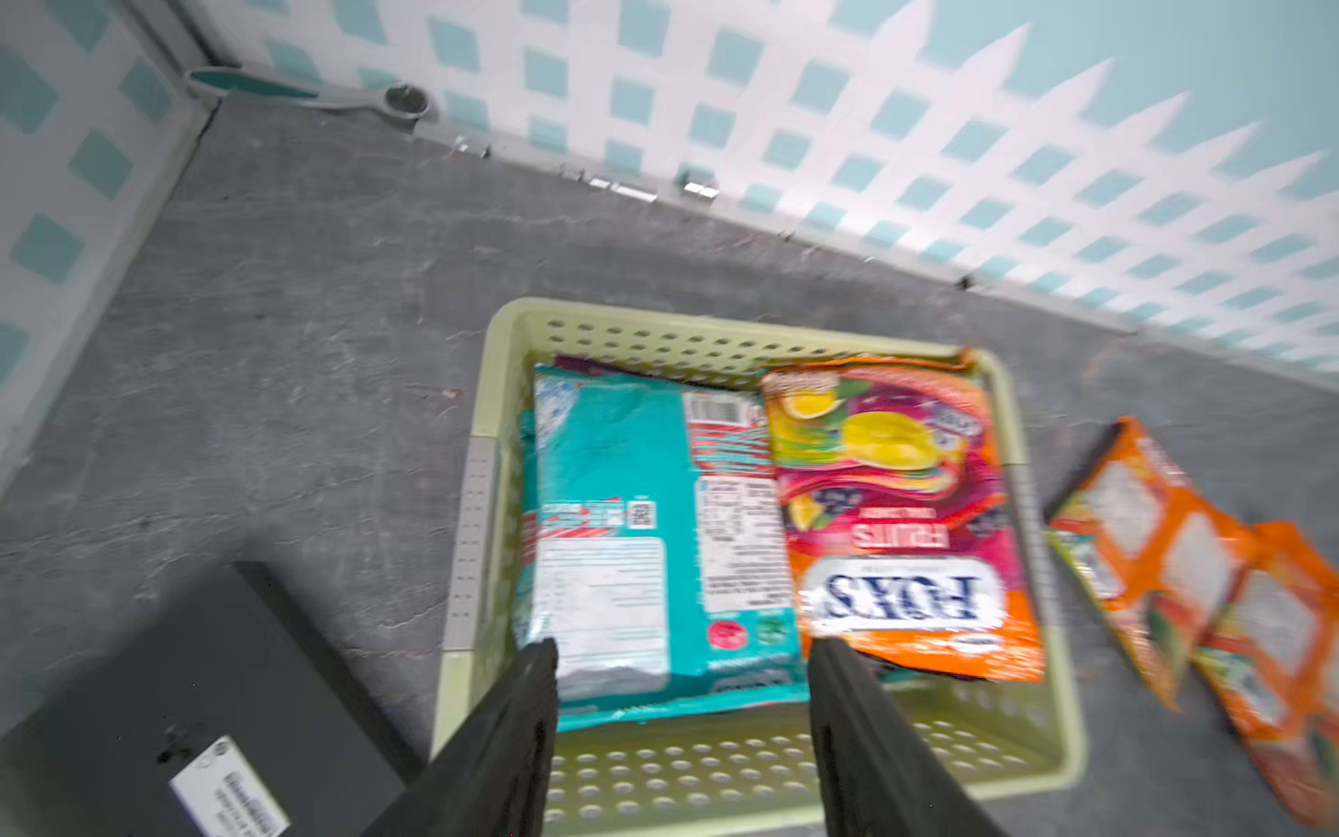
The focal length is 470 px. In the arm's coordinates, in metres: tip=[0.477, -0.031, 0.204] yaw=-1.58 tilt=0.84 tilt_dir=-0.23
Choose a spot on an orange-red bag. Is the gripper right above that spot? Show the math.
Orange-red bag: pixel (904, 507)
Where the gripper would land: (612, 626)
Offset right in the image ≈ 0.146 m
Offset up in the image ≈ 0.050 m
Image right, in the arm's axes = (cos(yaw), sin(yaw)) = (cos(-1.58), sin(-1.58)) = (-0.009, -1.000)
Image up, in the arm's axes = (-sin(yaw), cos(yaw)) = (1.000, -0.009)
Move = offset right · image right + offset up · image up = 0.146 · (-0.009, -1.000) + 0.050 · (1.000, -0.009) = (0.049, -0.146) m
New position = tip + move = (0.477, -0.031) + (0.049, -0.146) = (0.526, -0.177) m
Distance to move = √(0.049² + (-0.146)²) = 0.154 m
Lined up (within 0.02 m)? 0.154 ≥ 0.02, so no
